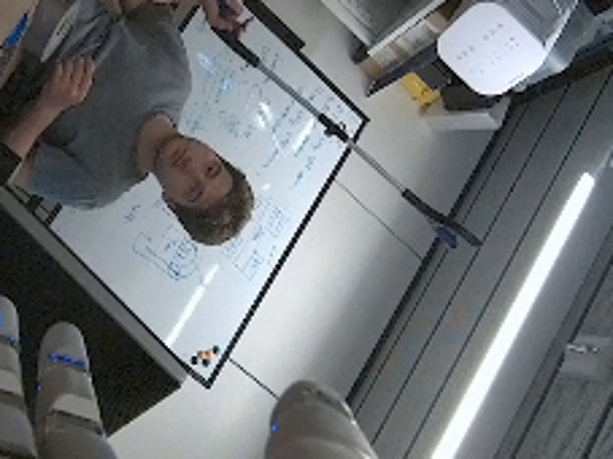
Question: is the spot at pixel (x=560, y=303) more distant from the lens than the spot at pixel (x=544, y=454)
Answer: yes

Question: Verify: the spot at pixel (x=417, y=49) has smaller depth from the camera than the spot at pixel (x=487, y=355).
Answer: no

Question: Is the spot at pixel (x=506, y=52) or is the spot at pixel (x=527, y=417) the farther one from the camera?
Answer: spot at pixel (x=506, y=52)

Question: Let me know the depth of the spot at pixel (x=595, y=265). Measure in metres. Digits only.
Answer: 2.29

